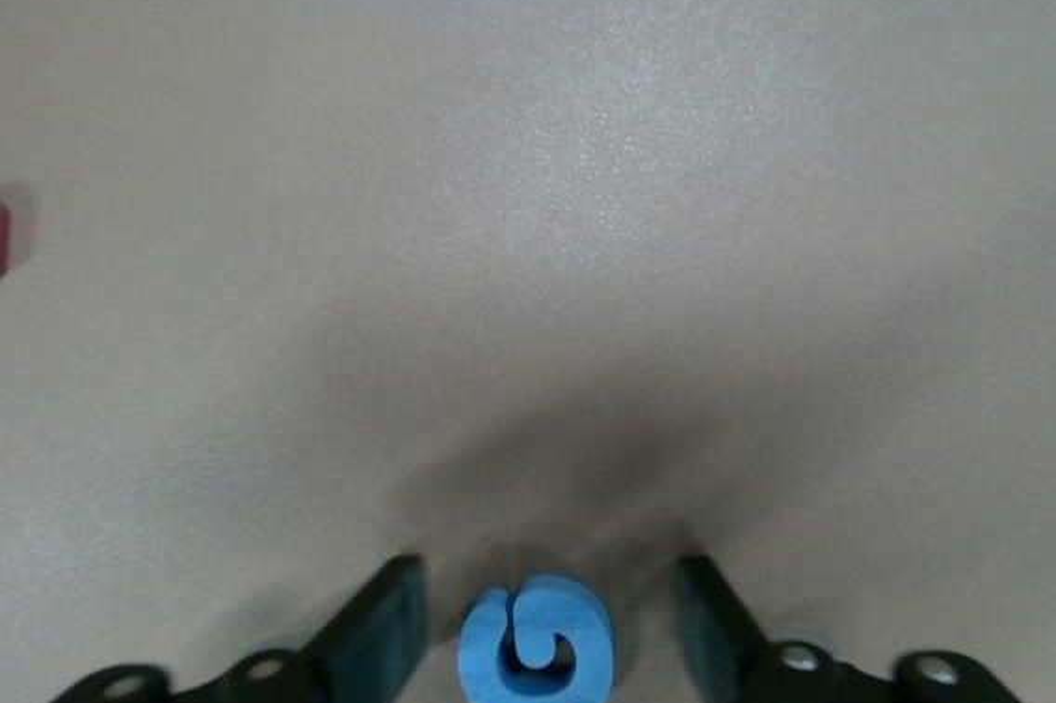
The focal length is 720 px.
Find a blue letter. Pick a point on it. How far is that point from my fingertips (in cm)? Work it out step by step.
Where the fingertips would meet: pixel (552, 579), depth ≈ 16.4 cm
Blue letter: pixel (534, 664), depth ≈ 14.3 cm
Forward = object depth - fingertip depth = 14.3 - 16.4 = -2.1 cm
Right of the fingertips ≈ -0.2 cm
Down from the fingertips ≈ 1.0 cm
Distance = √(forward² + right² + down²) = √((-2.1)² + (-0.2)² + 1.0²) = 2.3 cm
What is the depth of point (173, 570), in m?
0.15
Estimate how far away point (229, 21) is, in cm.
14.3
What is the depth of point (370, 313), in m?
0.15
